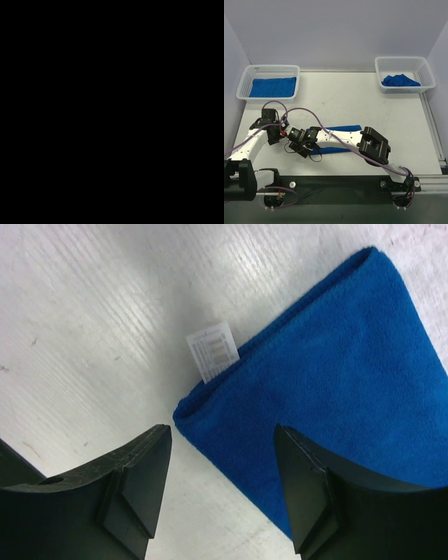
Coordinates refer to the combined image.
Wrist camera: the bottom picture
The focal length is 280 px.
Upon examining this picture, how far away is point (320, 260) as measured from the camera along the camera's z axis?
15.4 centimetres

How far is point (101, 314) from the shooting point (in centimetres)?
15.8

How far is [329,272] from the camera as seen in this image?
0.156 metres

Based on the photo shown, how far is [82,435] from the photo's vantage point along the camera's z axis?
18.7cm

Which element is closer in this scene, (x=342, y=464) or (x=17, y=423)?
(x=342, y=464)

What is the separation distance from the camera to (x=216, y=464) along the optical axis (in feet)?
0.621

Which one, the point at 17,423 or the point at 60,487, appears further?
the point at 17,423

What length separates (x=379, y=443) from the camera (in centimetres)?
18.8

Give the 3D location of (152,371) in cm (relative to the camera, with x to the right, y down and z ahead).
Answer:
(-4.4, -1.2, 17.2)

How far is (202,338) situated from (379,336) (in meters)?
0.105

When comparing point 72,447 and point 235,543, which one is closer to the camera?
point 72,447

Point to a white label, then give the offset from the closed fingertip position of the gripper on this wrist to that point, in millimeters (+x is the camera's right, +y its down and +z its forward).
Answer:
(211, 350), offset (-4, -43, 17)

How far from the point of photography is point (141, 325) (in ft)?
0.530

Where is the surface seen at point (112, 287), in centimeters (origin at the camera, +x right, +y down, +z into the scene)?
(-6.2, -5.8, 15.3)

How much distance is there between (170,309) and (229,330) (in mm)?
36

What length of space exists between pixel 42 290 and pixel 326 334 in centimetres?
16.3

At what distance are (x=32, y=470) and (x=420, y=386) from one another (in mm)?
268

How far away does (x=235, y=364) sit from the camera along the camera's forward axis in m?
0.167
